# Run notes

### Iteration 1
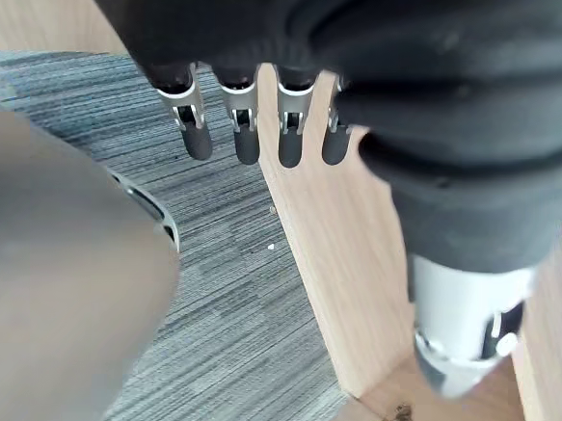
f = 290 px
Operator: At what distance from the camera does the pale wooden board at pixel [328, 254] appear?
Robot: ~26.5 inches
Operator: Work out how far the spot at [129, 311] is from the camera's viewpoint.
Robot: ~5.7 inches
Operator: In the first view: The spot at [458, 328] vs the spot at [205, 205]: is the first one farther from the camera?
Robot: no
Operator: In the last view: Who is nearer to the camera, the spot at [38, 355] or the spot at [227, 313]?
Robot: the spot at [38, 355]

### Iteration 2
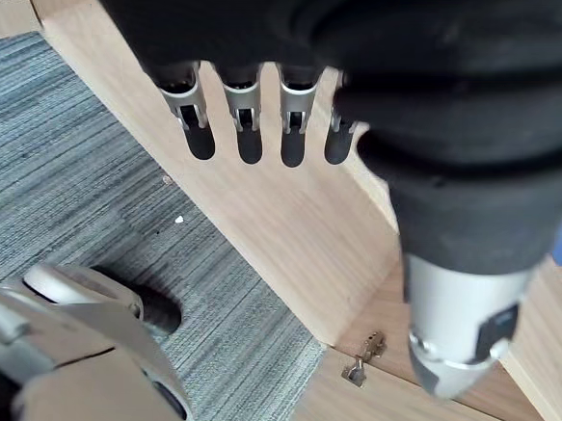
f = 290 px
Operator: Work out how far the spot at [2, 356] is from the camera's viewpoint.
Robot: ~5.5 inches
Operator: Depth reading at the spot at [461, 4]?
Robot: ~1.4 inches
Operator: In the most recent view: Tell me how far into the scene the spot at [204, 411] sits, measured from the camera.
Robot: ~21.7 inches
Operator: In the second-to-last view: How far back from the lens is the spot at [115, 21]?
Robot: ~2.6 inches
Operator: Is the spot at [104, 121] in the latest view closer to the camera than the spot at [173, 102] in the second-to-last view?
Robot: no
